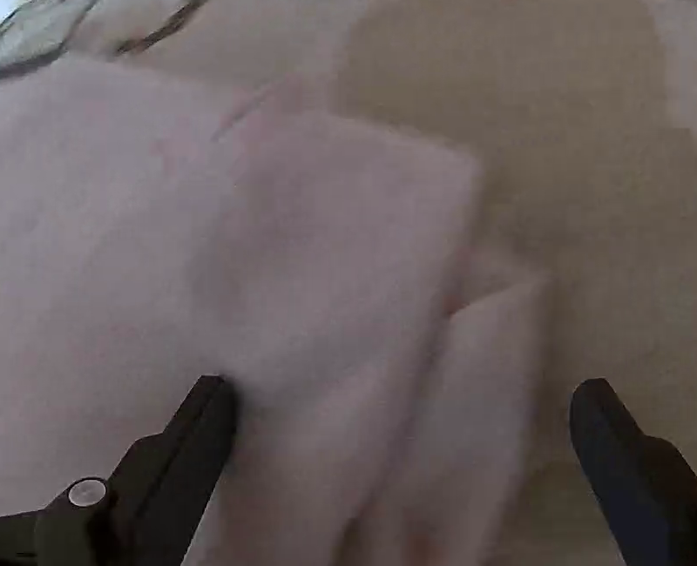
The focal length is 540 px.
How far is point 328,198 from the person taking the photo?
0.457 ft

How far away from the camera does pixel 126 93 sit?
169 millimetres

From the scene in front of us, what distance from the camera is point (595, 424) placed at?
94mm

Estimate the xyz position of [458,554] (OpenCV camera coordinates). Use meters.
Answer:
(0.023, 0.061, 0.106)

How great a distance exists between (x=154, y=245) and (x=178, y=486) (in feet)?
0.23

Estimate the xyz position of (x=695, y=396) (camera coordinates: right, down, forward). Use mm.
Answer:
(86, 31, 113)

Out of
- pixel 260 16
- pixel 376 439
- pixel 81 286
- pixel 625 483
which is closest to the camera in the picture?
pixel 625 483

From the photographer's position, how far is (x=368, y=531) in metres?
0.11

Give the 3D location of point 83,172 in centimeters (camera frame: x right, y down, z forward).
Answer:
(-8.6, -3.3, 15.5)

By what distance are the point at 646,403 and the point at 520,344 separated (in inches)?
1.47

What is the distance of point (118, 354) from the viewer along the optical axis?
0.410ft

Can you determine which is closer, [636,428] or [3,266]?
[636,428]

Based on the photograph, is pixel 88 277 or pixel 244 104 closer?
pixel 88 277

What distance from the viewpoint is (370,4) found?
0.19 meters

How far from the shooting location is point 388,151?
0.14m

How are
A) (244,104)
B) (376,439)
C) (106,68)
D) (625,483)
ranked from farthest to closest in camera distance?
1. (106,68)
2. (244,104)
3. (376,439)
4. (625,483)

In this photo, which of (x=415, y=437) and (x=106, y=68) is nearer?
(x=415, y=437)

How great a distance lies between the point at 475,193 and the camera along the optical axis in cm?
13.9

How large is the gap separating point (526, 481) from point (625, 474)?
4.2 cm

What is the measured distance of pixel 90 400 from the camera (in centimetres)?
12.1

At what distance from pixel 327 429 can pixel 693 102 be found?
5.77 inches

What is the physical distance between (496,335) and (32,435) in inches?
4.70

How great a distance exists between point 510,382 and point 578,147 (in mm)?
74
